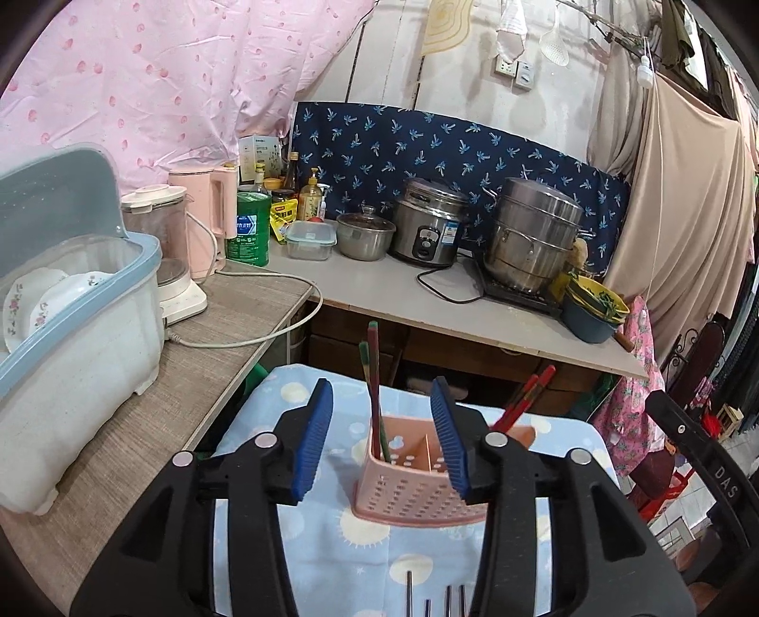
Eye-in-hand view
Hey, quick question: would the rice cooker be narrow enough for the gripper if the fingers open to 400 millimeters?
yes
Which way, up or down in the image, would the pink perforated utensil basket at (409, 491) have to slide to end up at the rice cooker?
up
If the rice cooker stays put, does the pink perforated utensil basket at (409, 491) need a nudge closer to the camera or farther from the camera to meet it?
farther
